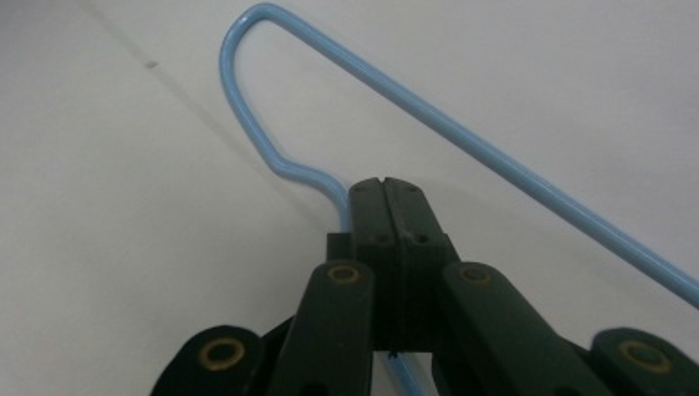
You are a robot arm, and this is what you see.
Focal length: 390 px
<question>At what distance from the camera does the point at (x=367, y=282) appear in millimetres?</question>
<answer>Around 67 mm.</answer>
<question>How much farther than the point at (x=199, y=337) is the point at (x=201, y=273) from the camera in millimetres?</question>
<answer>Around 57 mm.</answer>
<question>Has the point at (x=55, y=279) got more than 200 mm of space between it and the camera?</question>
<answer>No.</answer>
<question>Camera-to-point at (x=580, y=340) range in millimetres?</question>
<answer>Around 101 mm.</answer>
